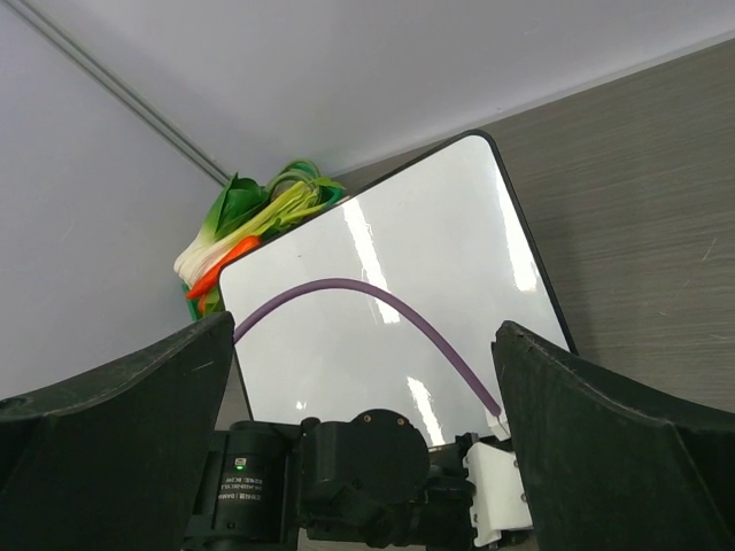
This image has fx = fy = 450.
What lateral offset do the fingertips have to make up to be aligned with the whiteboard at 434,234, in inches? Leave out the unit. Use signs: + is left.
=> -2.7
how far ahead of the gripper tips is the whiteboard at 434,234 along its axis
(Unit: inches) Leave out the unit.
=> 9.7
